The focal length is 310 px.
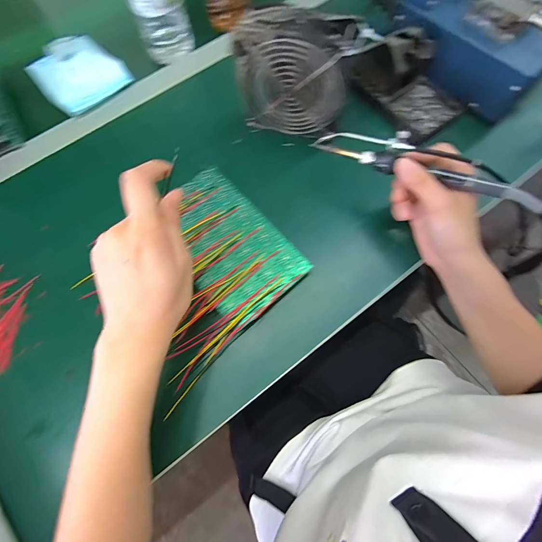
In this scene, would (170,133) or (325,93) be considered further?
(170,133)

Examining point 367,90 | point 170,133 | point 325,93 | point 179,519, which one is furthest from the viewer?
point 179,519

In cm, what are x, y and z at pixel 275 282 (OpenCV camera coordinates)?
(0.4, 1.2, 31.6)

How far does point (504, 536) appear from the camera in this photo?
176mm

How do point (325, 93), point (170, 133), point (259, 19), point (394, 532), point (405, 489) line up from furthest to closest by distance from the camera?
point (170, 133) > point (325, 93) > point (259, 19) > point (405, 489) > point (394, 532)

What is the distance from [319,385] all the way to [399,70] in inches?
15.68

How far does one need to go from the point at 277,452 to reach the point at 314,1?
700 mm

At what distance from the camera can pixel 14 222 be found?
1.230ft

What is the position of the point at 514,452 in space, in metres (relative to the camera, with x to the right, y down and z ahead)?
(0.165, 0.122, 0.207)

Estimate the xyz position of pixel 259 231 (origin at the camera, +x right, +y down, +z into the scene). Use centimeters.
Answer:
(-1.3, -4.4, 33.6)

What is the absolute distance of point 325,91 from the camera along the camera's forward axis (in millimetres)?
339

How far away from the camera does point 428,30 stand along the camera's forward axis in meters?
0.363

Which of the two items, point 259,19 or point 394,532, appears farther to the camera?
point 259,19

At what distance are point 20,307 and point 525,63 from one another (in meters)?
0.604

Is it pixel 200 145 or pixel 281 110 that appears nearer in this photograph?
pixel 281 110

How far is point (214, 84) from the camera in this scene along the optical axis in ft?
1.449

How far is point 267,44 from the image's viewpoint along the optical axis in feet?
0.983

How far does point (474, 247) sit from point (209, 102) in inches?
15.64

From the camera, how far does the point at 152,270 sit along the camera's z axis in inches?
8.26

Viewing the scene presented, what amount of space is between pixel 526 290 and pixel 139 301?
1276 millimetres

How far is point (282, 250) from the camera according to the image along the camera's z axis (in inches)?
12.89

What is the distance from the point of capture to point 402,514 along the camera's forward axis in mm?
220

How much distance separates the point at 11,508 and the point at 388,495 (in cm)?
32.2
